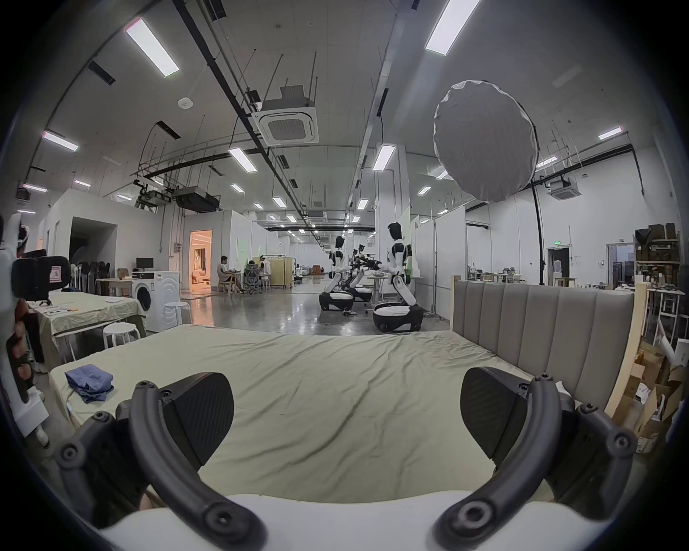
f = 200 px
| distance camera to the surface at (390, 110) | 4.40 m. |
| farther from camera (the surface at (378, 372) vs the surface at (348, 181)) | The surface at (348, 181). |
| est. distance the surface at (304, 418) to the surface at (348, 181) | 9.05 m. |
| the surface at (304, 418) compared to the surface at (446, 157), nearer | The surface at (304, 418). |
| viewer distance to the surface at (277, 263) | 7.65 m. |
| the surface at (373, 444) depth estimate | 0.37 m. |
